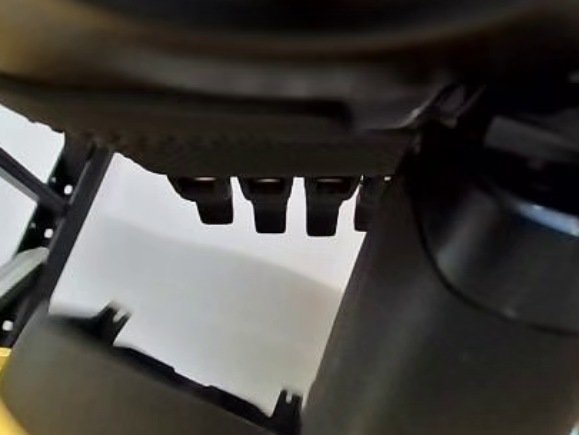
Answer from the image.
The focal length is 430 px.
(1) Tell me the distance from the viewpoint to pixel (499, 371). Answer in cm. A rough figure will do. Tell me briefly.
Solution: The distance between the lens and pixel (499, 371) is 6 cm.
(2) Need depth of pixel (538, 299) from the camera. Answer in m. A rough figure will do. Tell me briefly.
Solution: The distance from the camera to pixel (538, 299) is 0.06 m.
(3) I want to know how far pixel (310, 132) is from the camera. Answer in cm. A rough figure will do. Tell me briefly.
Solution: The camera is separated from pixel (310, 132) by 6 cm.
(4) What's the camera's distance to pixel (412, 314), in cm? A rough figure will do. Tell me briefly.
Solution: Pixel (412, 314) appears at a camera distance of 6 cm.
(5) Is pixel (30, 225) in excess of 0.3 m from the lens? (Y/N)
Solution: Y
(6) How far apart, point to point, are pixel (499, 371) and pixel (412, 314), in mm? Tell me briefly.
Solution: In the real scene, pixel (499, 371) and pixel (412, 314) are separated by 14 mm, point to point.
